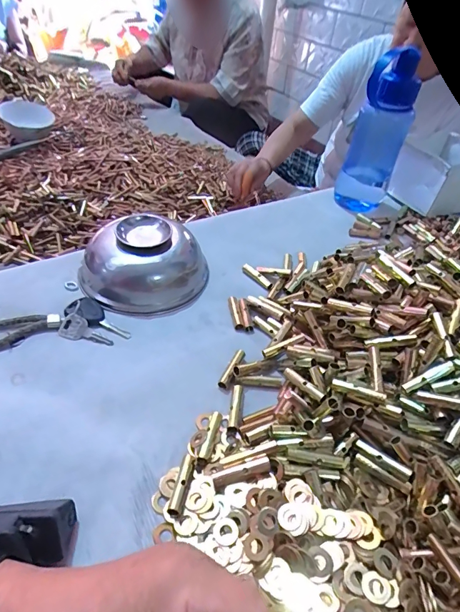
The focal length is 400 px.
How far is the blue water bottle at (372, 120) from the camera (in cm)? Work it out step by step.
Edges: (409, 46), (354, 213)
Physical span ~ 25.4 cm
Span in the image = sqrt((409 - 354)**2 + (213 - 46)**2) = 176 px
Distance = focal length * physical span / span in the image = 400 * 25.4 / 176 = 57.7 cm
